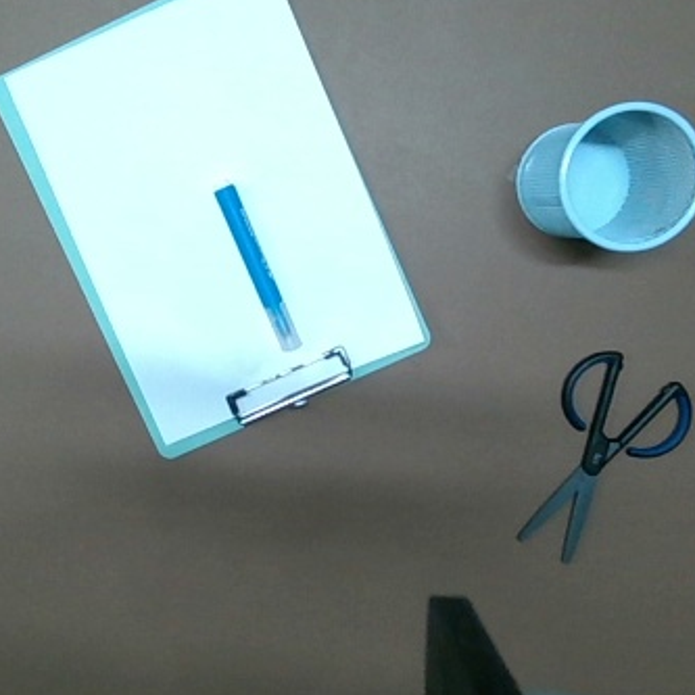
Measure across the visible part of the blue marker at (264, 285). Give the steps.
Real size ≈ 13.0 cm
Opposite edges: (223, 187), (292, 350)
Size in pixels = √((292 - 223)² + (350 - 187)²) = 177 px
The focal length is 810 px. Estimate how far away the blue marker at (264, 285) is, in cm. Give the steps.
Distance = focal length · real size / size in pixels = 810 · 13.0 / 177 = 59.5 cm
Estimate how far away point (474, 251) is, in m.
0.591
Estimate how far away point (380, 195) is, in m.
0.589
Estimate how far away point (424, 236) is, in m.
0.591
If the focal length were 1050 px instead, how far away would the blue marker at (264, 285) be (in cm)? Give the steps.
Distance = focal length · real size / size in pixels = 1050 · 13.0 / 177 = 77.1 cm
